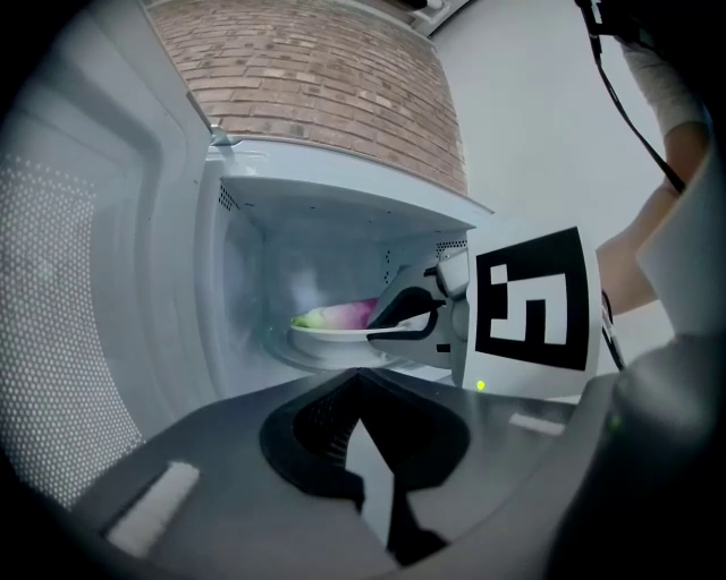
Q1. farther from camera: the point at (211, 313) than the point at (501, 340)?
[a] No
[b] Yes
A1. [b]

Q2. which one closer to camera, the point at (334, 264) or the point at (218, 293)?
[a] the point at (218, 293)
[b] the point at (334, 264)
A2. [a]

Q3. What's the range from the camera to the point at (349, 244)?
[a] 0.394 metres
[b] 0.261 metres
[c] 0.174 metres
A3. [a]

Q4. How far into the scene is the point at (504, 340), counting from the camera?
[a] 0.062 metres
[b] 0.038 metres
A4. [a]

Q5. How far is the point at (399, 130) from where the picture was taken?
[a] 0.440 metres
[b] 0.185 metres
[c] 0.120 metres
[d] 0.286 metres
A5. [a]

